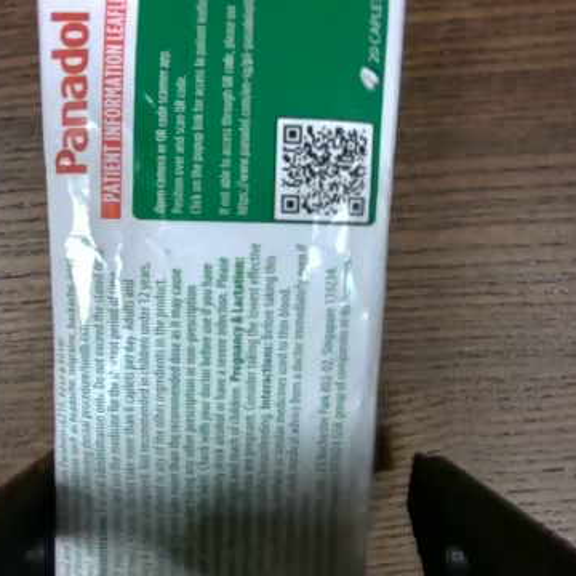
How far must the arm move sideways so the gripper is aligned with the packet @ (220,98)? Left: 0.5 cm
